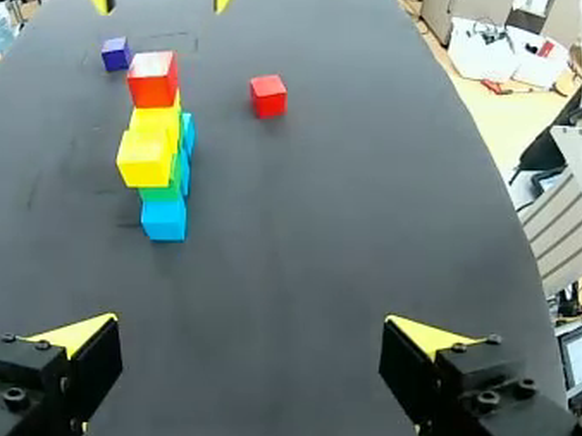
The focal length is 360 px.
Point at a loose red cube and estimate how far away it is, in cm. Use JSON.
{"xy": [267, 93], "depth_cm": 35.7}
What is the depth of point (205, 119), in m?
0.378
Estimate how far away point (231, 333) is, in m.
0.253
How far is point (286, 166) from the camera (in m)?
0.341
